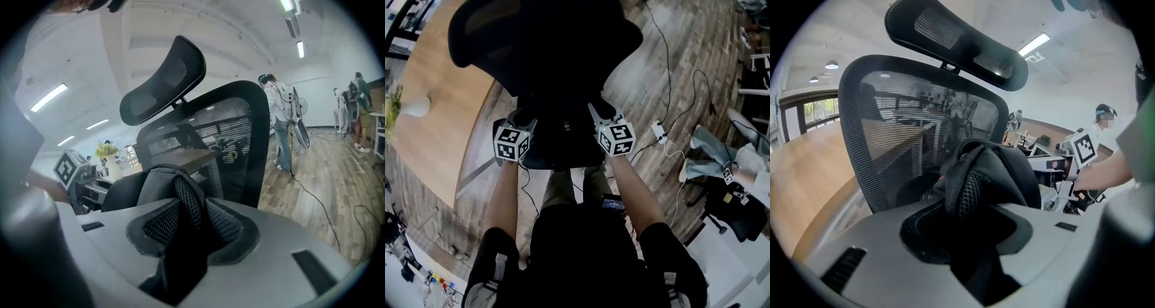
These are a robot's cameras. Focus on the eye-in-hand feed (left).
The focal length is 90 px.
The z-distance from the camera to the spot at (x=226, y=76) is 412 cm.
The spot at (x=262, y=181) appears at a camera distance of 16 cm.
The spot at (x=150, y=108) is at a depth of 27 cm.
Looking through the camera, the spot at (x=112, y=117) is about 371 cm away.
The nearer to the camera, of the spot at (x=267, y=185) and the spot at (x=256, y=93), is the spot at (x=256, y=93).
